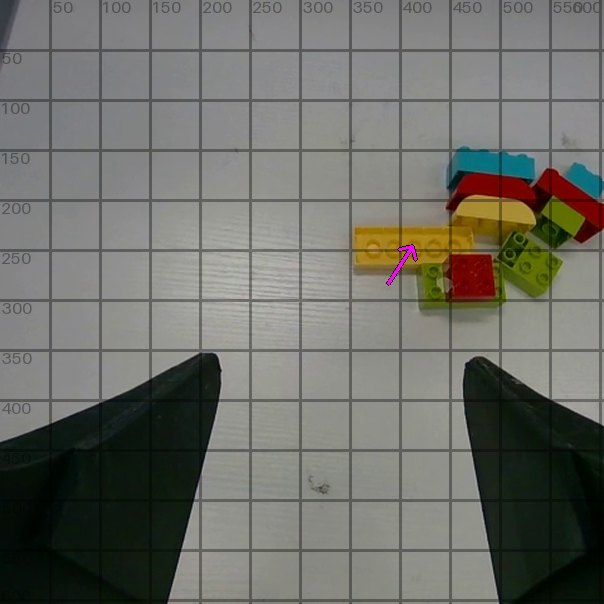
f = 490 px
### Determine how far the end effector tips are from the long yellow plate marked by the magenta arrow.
The long yellow plate marked by the magenta arrow is 0.243 m away.

